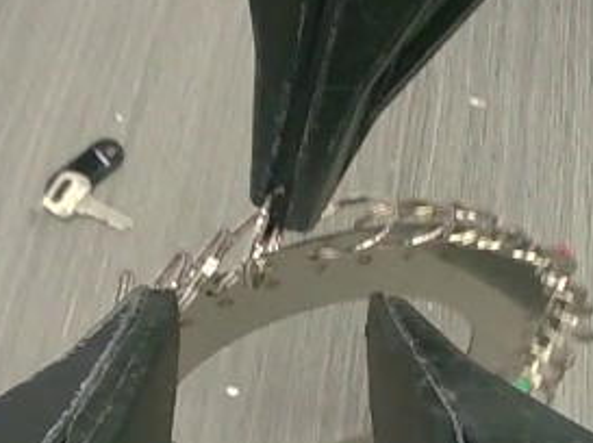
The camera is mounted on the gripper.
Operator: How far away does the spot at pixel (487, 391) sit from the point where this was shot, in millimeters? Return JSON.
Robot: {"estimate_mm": 96}
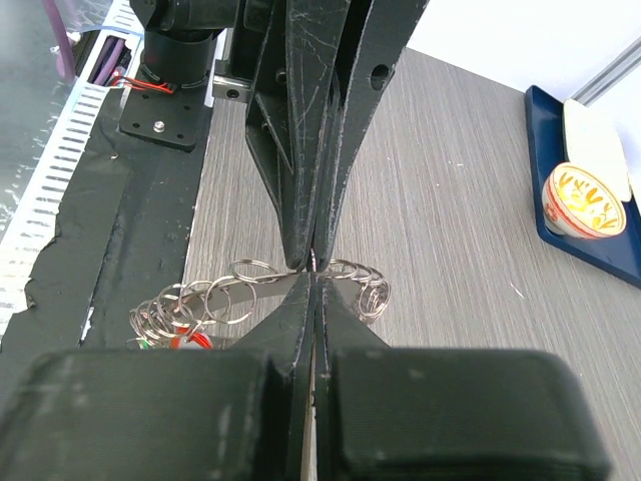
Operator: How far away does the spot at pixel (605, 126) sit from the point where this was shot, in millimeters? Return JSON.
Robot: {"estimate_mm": 711}
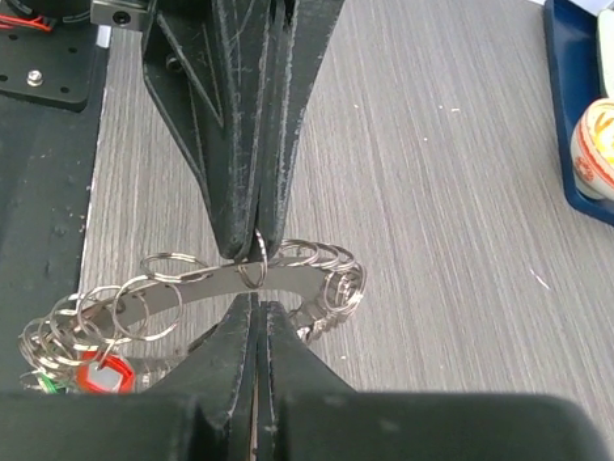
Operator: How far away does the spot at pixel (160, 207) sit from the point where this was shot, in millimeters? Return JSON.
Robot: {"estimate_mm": 342}
